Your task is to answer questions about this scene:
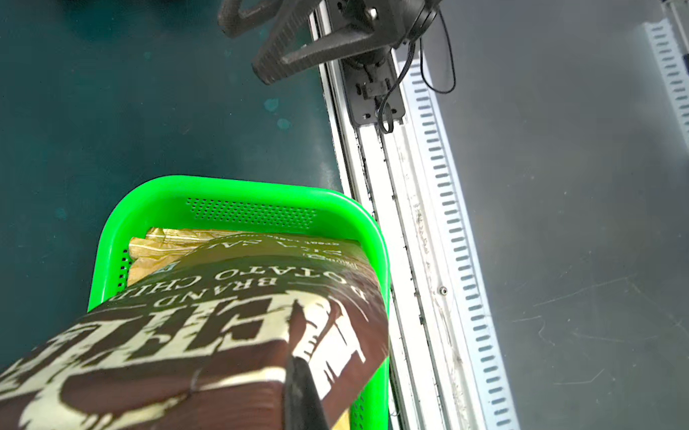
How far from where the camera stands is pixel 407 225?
0.444 meters

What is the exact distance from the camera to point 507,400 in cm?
45.9

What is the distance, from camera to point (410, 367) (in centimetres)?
43.3

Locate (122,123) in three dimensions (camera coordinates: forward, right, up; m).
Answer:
(0.367, -0.271, 0.105)

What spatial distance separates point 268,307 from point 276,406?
0.159 ft

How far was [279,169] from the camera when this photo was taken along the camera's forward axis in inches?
16.23

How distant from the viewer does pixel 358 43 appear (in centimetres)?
18.2

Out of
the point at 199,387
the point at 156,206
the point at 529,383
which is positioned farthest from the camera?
the point at 529,383

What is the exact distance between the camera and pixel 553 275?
488 millimetres

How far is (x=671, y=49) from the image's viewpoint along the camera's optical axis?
0.569 metres

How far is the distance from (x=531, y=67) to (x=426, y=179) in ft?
0.719

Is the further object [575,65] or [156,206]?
[575,65]

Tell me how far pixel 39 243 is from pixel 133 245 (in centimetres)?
15.8

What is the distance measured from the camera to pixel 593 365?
49.1 cm

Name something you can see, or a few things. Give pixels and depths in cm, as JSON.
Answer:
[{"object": "green basket", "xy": [250, 206], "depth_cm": 32.6}]

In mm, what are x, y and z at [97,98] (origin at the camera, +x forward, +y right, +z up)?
(361, -303, 134)

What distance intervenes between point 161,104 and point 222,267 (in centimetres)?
28.5

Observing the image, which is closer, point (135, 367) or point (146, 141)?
point (135, 367)
